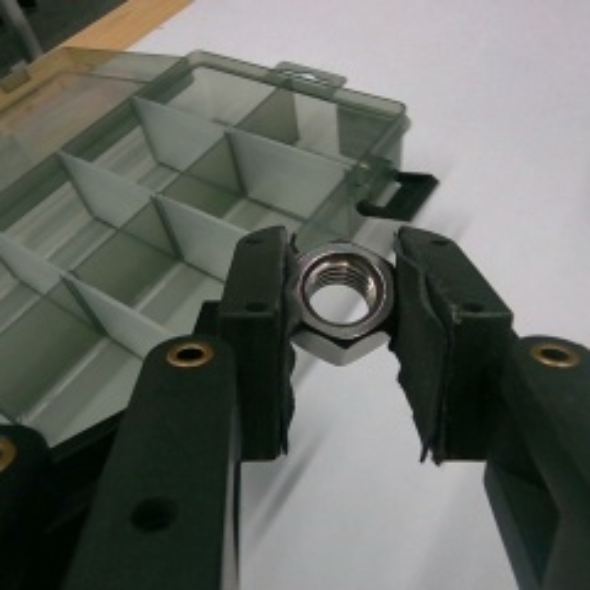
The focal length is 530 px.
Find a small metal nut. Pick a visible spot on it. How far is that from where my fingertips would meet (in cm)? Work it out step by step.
Where the fingertips would meet: pixel (355, 325), depth ≈ 11.2 cm
Small metal nut: pixel (338, 264), depth ≈ 9.9 cm
Forward = object depth − fingertip depth = 9.9 − 11.2 = -1.3 cm
Right of the fingertips ≈ -0.4 cm
Down from the fingertips ≈ -1.2 cm
Distance = √(forward² + right² + down²) = √((-1.3)² + (-0.4)² + (-1.2)²) = 1.8 cm
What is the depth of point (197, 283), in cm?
23.9
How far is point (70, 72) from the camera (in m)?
0.375
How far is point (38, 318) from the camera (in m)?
0.190
